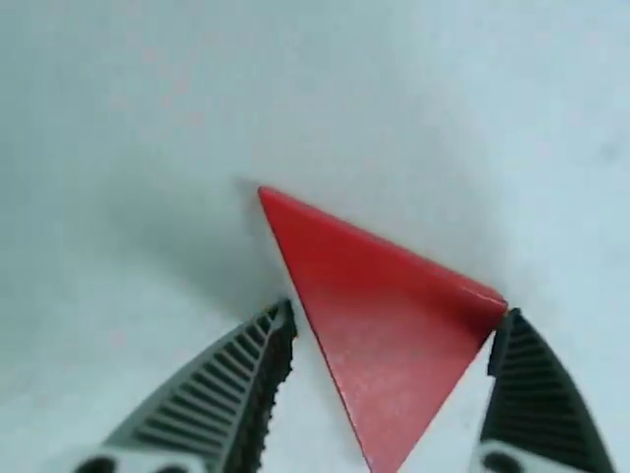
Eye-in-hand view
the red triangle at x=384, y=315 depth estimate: 13 cm.
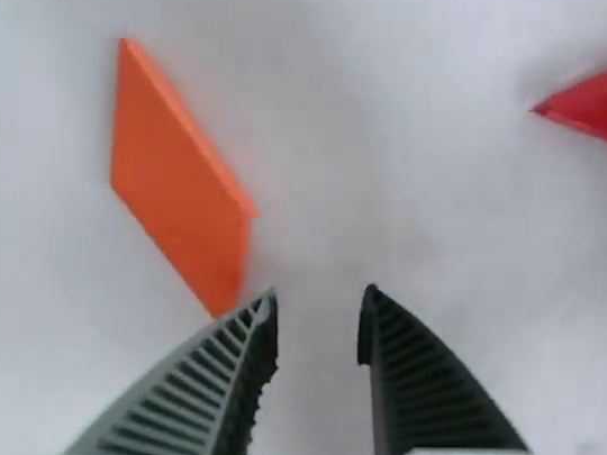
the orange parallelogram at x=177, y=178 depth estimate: 13 cm.
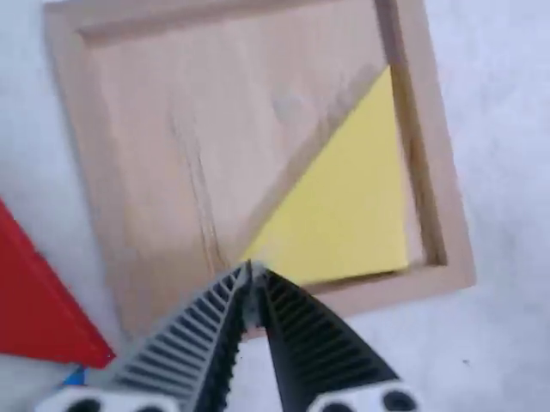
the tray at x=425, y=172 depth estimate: 13 cm.
